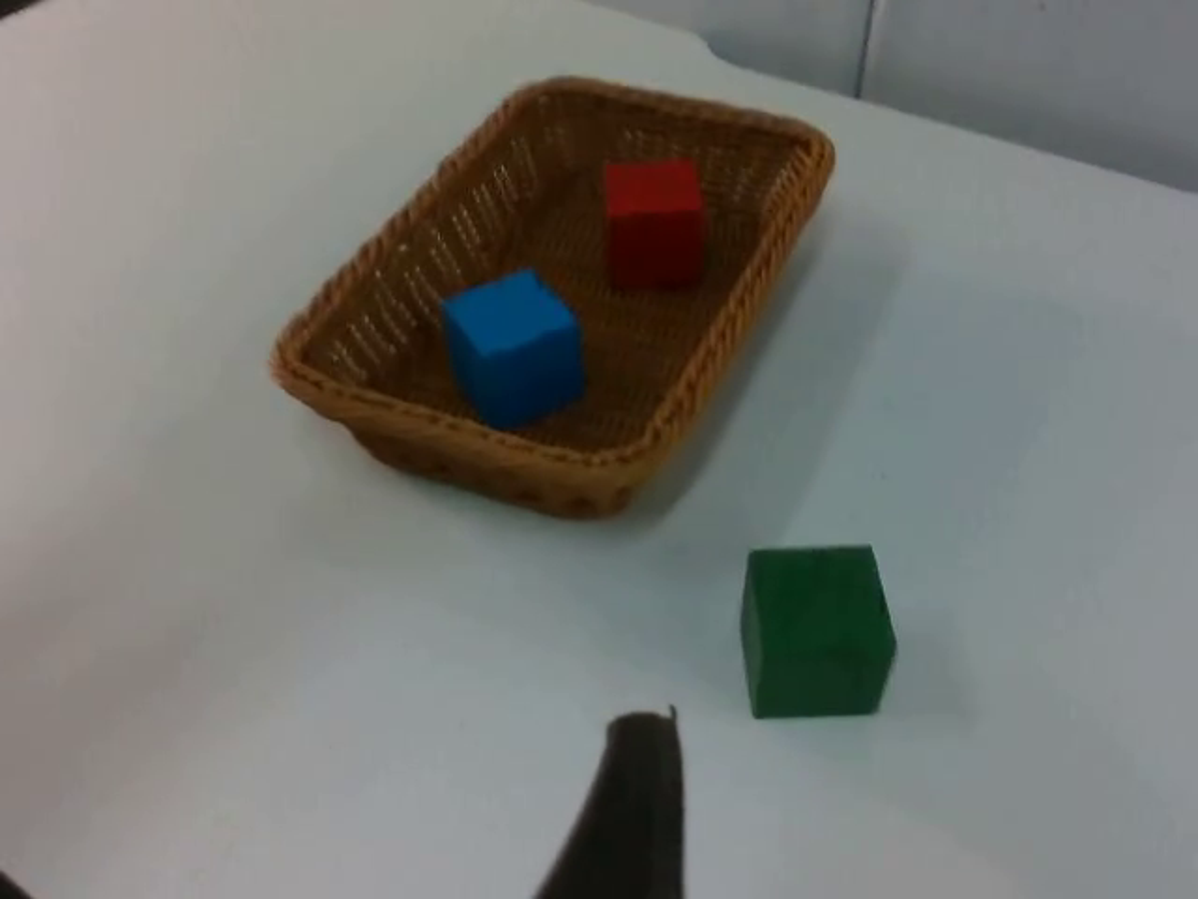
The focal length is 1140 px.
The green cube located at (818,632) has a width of 6 cm.
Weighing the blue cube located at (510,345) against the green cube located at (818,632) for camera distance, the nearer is the green cube.
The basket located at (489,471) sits 50 cm from the camera.
